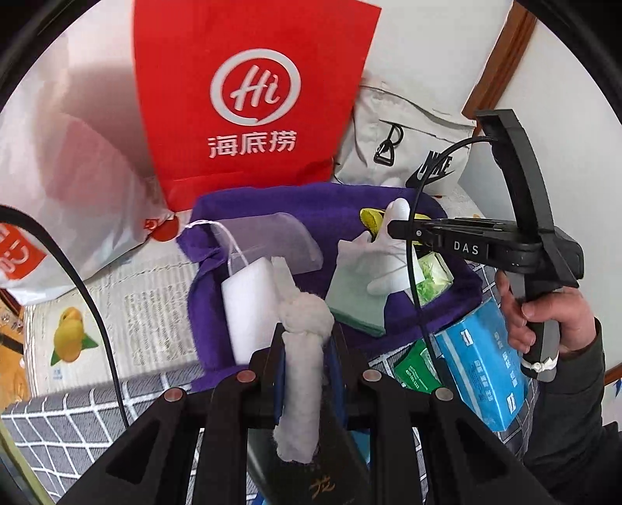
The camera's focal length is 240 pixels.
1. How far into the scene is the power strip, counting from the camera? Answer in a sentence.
The camera can't see the power strip from here.
2. which is deeper the white sponge block or point (202, 219)
Answer in a sentence.
It's point (202, 219).
3. which one closer to camera, point (163, 324) or point (297, 455)? Tell me briefly.
Point (297, 455), I think.
4. How far away from the viewer does the blue tissue pack sit? Answer in a sentence.
The depth is 7.5 inches.
5. I'd like the distance from the camera to point (225, 199). Answer in a sentence.
Its depth is about 10.0 inches.
